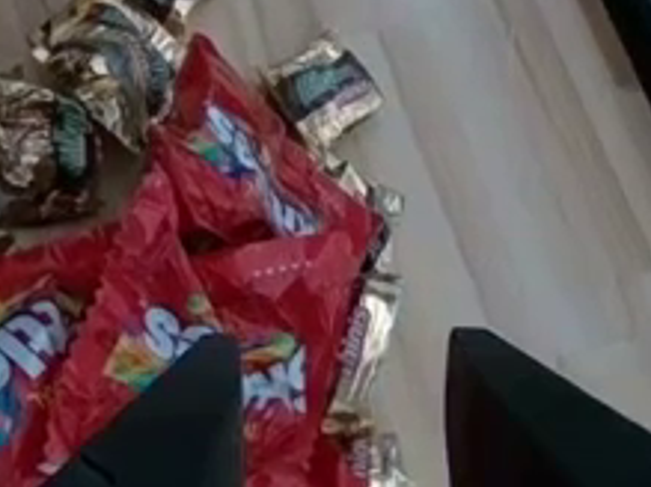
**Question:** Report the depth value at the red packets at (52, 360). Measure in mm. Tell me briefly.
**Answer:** Maybe 189 millimeters.

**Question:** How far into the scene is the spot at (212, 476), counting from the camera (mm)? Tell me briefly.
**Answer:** The depth is 76 millimeters.

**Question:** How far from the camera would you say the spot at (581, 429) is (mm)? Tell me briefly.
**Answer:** Roughly 81 millimeters.

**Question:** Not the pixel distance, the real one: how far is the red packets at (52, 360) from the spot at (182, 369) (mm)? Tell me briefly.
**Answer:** Estimated: 105 millimeters.

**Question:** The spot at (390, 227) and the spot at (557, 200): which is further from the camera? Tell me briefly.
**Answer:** The spot at (557, 200), I'd say.

